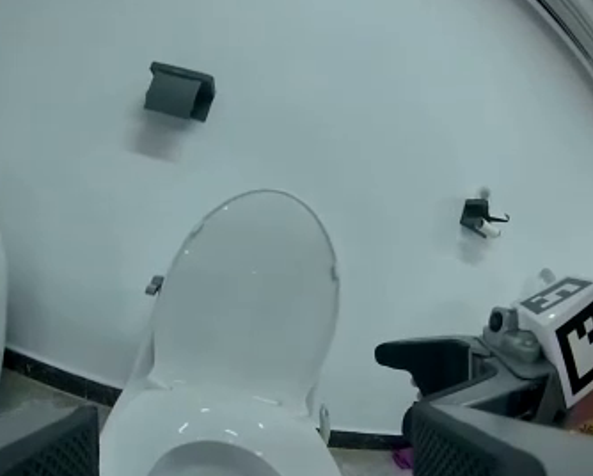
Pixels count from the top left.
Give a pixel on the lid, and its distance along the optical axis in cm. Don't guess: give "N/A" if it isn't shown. 249,288, 49.6 centimeters
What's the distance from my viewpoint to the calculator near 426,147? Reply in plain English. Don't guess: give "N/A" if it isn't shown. N/A
